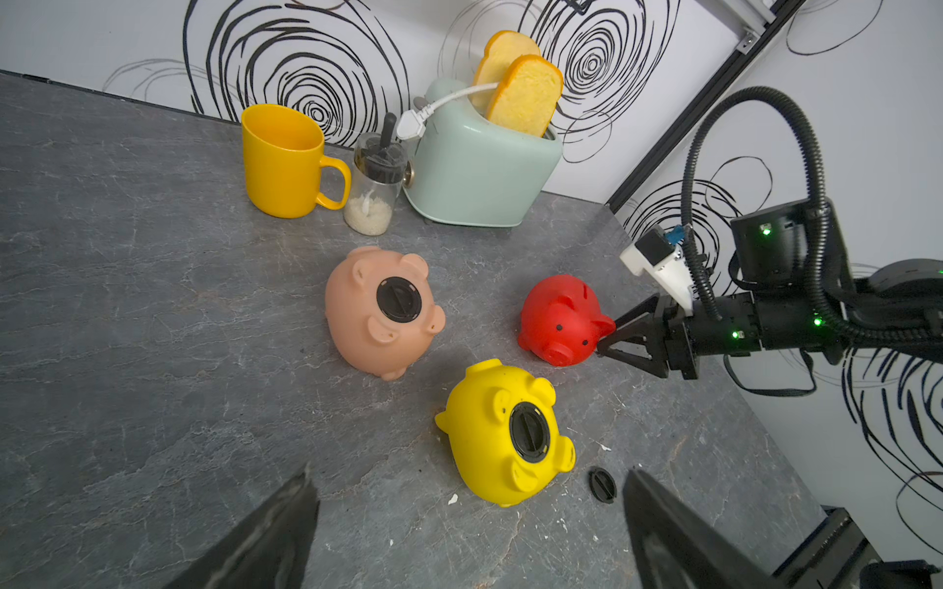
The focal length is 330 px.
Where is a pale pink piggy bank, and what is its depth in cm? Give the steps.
Location: (384, 315)
Endpoints: (339, 351), (426, 262)
Size in pixels = sqrt((426 - 339)**2 + (351 - 262)**2) = 124 px
Real size ~ 11.1 cm
Depth = focal length * real size / size in pixels = 330 * 11.1 / 124 = 29.5 cm
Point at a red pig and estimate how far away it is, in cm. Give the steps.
Location: (565, 324)
Endpoints: (530, 292), (591, 352)
Size in pixels = sqrt((591 - 530)**2 + (352 - 292)**2) = 86 px
Real size ~ 10.6 cm
Depth = focal length * real size / size in pixels = 330 * 10.6 / 86 = 40.7 cm
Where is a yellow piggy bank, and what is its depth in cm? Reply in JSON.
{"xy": [512, 450], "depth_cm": 26.6}
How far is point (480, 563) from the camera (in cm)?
29.5
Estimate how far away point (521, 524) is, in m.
0.328
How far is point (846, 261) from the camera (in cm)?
27.3
